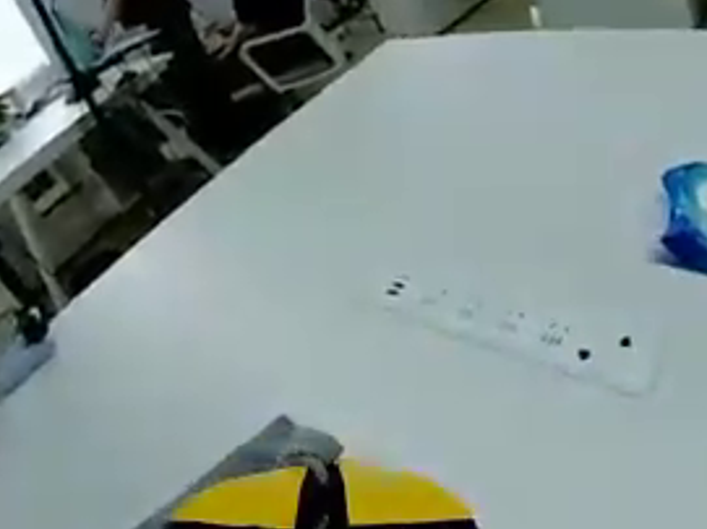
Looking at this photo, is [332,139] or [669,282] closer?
[669,282]

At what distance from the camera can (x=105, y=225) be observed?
3052 millimetres

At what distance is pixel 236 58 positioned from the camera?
2.073 meters

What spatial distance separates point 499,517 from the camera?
12.79 inches

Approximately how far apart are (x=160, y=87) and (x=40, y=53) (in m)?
2.470

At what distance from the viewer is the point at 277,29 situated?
2.035 m

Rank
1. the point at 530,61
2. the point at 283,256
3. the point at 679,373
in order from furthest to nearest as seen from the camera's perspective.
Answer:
the point at 530,61
the point at 283,256
the point at 679,373

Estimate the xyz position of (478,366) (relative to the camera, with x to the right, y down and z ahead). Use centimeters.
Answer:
(10.0, 8.1, 42.6)

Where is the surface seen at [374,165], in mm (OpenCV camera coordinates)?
(29, -131, 722)

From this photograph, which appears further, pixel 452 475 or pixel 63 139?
pixel 63 139

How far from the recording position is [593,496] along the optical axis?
308 mm

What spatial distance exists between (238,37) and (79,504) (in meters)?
1.951

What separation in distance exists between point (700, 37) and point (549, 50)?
249 mm

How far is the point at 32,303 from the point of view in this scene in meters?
0.942

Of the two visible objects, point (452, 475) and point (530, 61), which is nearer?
point (452, 475)

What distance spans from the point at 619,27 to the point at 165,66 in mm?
2099

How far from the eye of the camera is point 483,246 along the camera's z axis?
52.5cm

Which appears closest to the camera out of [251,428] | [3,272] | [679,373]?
[679,373]

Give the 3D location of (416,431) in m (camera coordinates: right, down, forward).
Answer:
(0.048, 0.126, 0.403)

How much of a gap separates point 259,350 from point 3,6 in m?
4.483

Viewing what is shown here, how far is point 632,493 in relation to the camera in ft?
0.972

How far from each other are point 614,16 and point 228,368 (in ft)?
8.182

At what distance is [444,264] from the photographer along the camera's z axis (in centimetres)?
53.0
